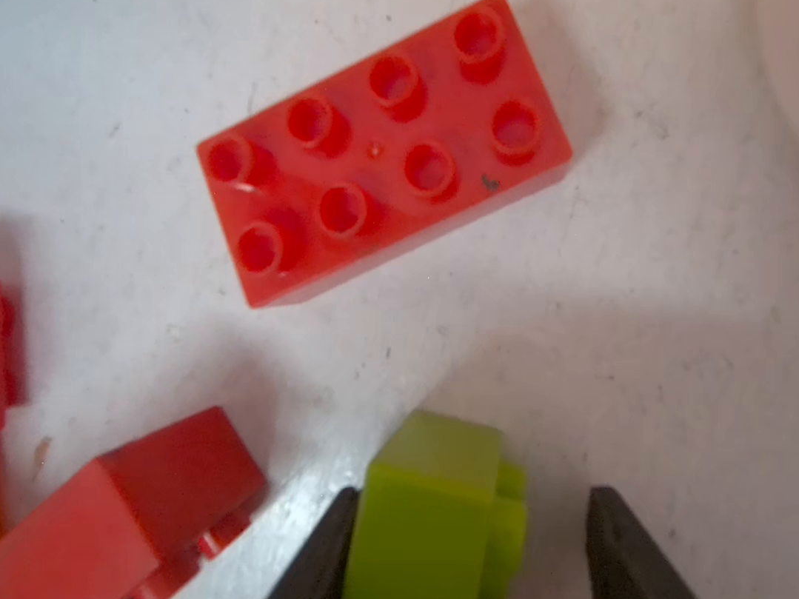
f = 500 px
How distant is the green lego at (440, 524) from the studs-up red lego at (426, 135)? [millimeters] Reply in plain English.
The real-world distance between the studs-up red lego at (426, 135) and the green lego at (440, 524) is approximately 58 millimeters.
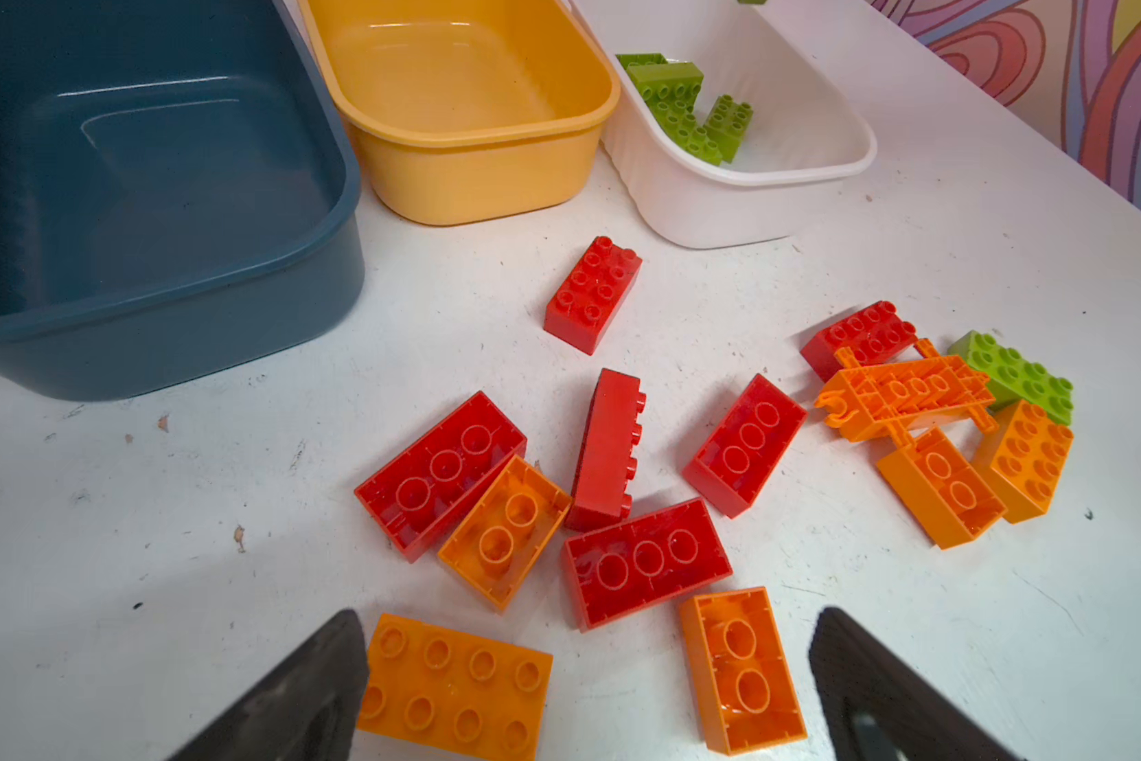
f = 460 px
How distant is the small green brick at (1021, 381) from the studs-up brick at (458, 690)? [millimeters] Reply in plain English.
The real-world distance between the studs-up brick at (458, 690) and the small green brick at (1021, 381) is approximately 348 millimeters.
